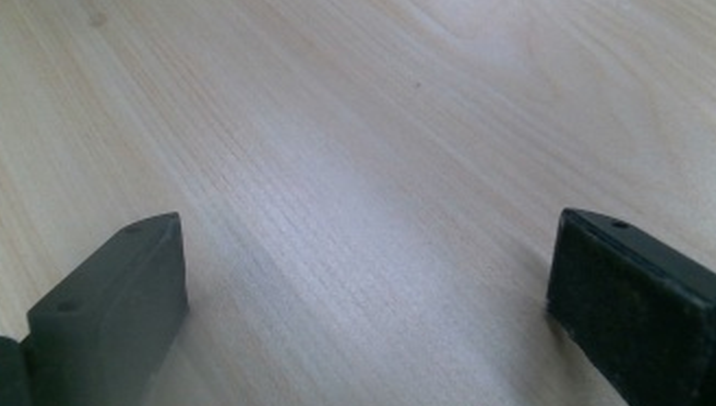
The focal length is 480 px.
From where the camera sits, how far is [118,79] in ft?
0.431

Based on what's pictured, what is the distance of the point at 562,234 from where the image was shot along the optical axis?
0.088 meters

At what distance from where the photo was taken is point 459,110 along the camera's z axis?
130mm

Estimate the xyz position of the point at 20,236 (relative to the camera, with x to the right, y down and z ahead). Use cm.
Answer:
(-8.2, 0.8, 10.8)

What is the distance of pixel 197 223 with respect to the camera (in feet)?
0.366

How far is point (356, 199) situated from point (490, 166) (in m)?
0.035

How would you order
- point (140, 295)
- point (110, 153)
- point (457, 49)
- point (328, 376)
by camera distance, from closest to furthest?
point (140, 295)
point (328, 376)
point (110, 153)
point (457, 49)

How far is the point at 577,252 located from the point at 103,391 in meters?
0.077

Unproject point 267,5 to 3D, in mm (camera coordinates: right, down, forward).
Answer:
(-28, -62, 147)

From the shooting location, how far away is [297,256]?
0.109 meters

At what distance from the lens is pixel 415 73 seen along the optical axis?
135mm

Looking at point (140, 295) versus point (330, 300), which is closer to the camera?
point (140, 295)

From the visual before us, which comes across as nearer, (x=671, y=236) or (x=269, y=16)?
(x=671, y=236)

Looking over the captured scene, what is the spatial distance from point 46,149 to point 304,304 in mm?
81

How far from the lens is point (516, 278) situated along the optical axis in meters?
0.109

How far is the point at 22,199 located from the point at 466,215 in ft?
0.361

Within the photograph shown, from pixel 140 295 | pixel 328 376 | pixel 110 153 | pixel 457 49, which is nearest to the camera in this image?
pixel 140 295

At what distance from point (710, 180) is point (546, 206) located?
42 mm

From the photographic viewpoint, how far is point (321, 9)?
0.147 m

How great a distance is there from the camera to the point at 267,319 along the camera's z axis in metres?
0.102

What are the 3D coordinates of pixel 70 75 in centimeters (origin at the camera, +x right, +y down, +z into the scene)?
(-8.3, -3.7, 13.1)

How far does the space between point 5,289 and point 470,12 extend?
0.146 metres

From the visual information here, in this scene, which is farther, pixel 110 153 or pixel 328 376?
pixel 110 153
